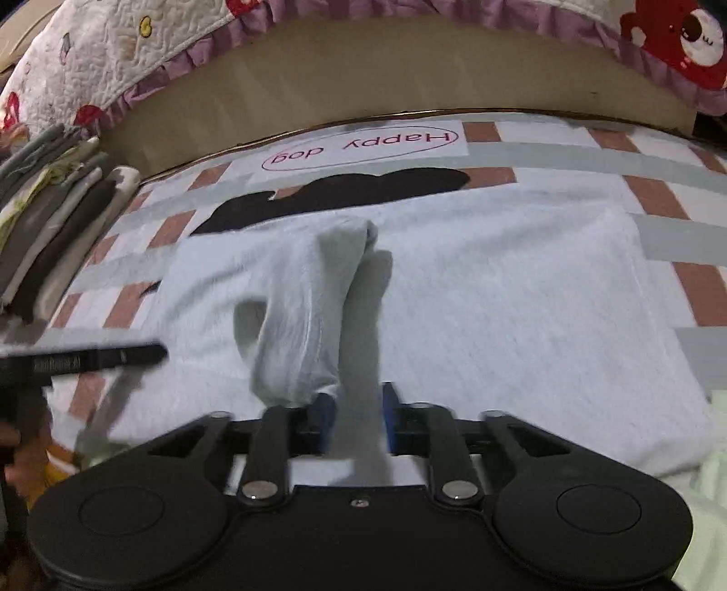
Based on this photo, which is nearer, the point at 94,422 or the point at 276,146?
the point at 94,422

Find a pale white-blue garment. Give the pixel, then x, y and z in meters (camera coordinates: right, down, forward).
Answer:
(500, 309), at (0.091, -0.006, 0.204)

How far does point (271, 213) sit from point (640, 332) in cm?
35.5

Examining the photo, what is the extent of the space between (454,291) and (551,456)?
0.17 meters

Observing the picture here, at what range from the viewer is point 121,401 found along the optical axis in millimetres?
238

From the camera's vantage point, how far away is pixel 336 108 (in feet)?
1.46

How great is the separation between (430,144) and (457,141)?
34mm

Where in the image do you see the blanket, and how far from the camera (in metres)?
(568, 155), 0.293 metres

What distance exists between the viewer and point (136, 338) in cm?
28.8

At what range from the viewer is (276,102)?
1.473 feet

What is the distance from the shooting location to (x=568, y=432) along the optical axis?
148mm

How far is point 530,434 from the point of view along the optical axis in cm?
7.9

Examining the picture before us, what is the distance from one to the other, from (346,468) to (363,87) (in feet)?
1.56

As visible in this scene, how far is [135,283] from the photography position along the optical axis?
35.1 centimetres

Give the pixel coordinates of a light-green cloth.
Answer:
(714, 459)

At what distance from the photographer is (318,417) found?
3.84 inches

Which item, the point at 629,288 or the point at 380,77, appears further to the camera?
the point at 380,77

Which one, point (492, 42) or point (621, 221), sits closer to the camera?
point (621, 221)

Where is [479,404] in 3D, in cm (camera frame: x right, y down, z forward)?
(6.6, 4.6, 17.3)

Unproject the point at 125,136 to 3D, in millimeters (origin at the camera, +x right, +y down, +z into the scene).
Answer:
(-488, -385, 510)

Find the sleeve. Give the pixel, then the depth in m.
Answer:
(314, 309), 0.167 m
